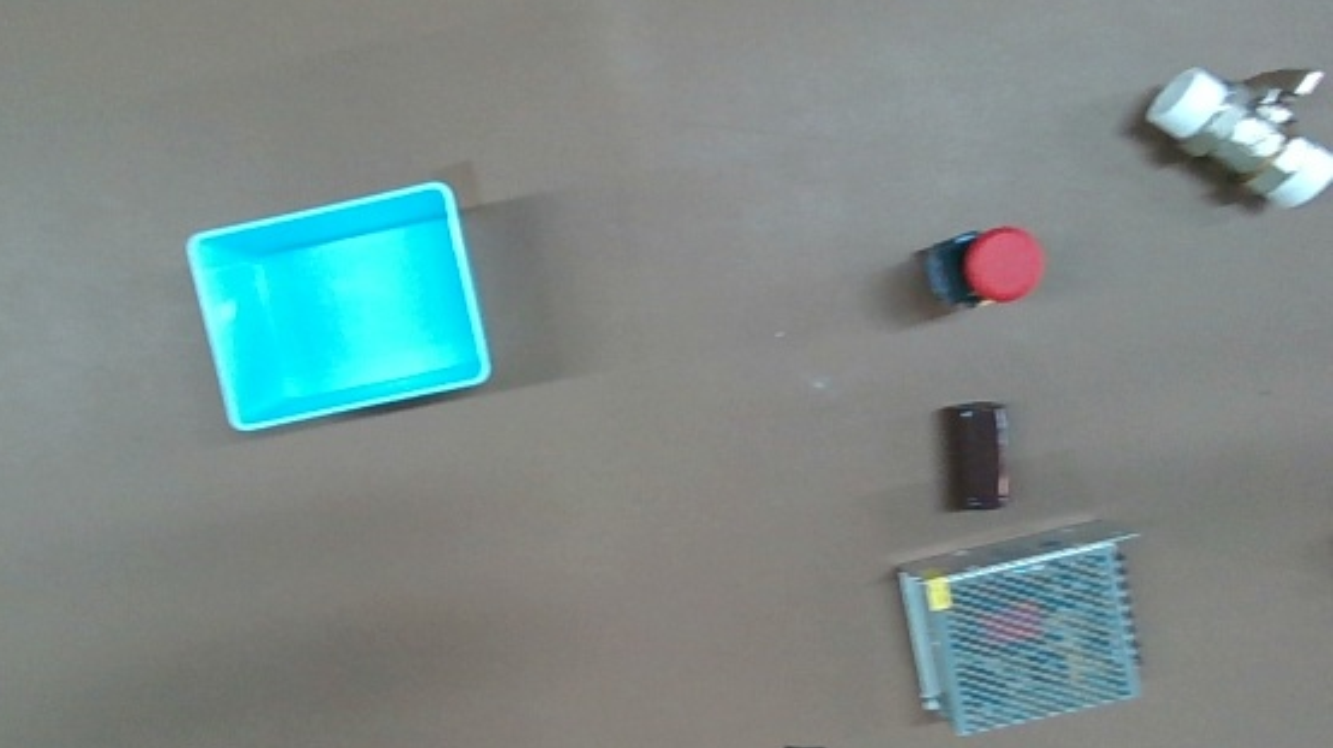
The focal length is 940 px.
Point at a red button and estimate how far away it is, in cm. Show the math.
Pixel: (1004, 260)
Edges: (966, 264), (1043, 264)
Span in pixels = 1043 - 966 = 77 px
Physical span ~ 4.0 cm
Distance = focal length * physical span / span in pixels = 940 * 4.0 / 77 = 48.8 cm
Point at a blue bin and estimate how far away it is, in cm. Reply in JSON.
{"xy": [340, 309], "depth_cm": 57.0}
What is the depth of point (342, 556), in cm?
58.8
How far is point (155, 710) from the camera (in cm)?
60.4
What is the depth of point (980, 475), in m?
0.551
